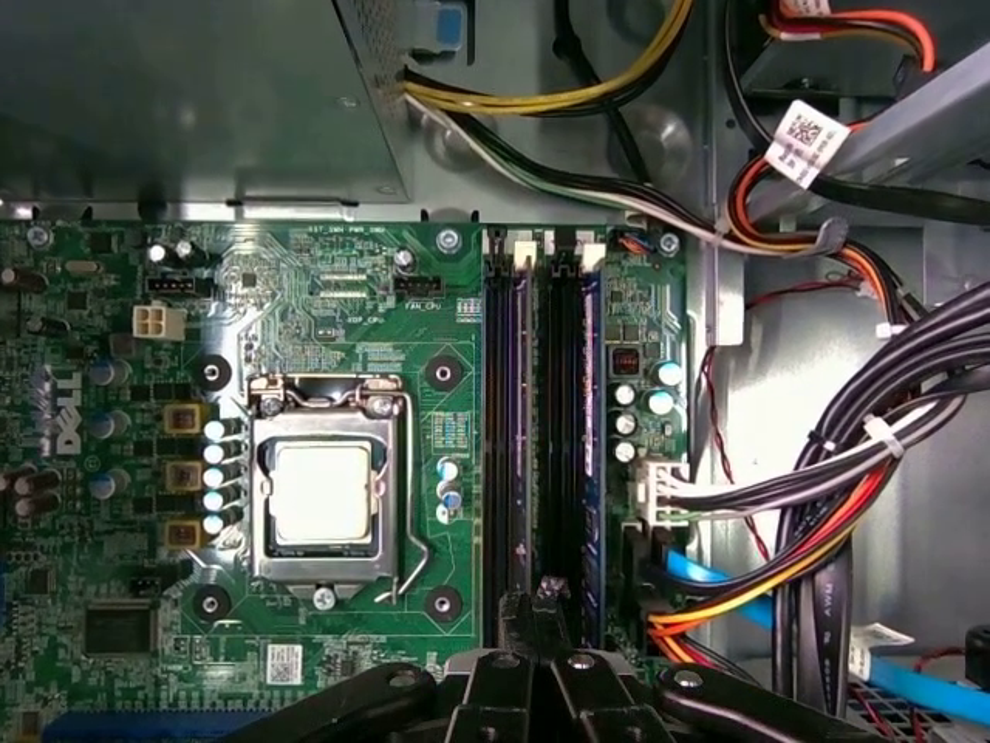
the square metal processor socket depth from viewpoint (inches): 7.7
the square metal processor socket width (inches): 1.2
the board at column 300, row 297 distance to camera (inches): 7.9
